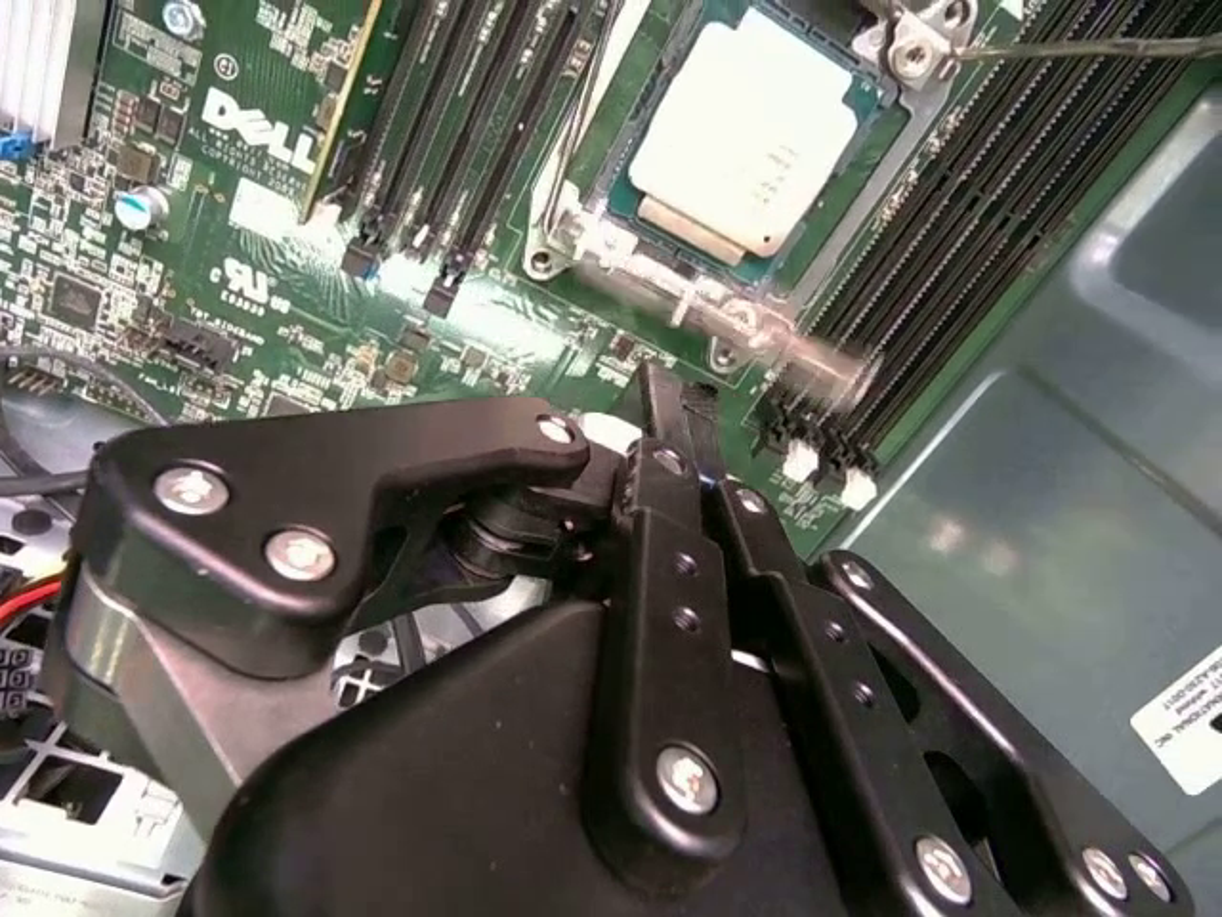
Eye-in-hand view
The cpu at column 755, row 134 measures 4.2 centimeters across.
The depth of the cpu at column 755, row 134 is 17.1 centimeters.
